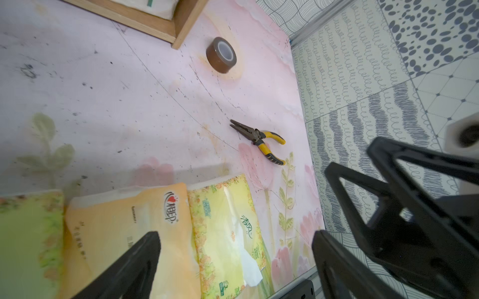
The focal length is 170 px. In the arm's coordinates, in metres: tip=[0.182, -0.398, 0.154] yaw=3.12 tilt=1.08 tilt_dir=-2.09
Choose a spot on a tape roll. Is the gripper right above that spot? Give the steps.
Tape roll: at (220, 52)
Spot straight below the gripper: (171, 234)
Offset right in the image ≈ 0.055 m
Offset up in the image ≈ 0.283 m
Image right, in the arm's axes = (cos(yaw), sin(yaw)) = (cos(3.12), sin(3.12)) = (-1.000, 0.022)
Image up, in the arm's axes = (-sin(yaw), cos(yaw)) = (-0.022, -1.000)
Move = offset right · image right + offset up · image up = 0.055 · (-1.000, 0.022) + 0.283 · (-0.022, -1.000) = (-0.061, -0.282) m
Target = tip + move = (0.182, -0.398) + (-0.061, -0.282) = (0.121, -0.680) m
Length of the move = √((-0.061)² + (-0.282)²) = 0.289 m
Lined up (within 0.02 m)? 0.289 ≥ 0.02, so no
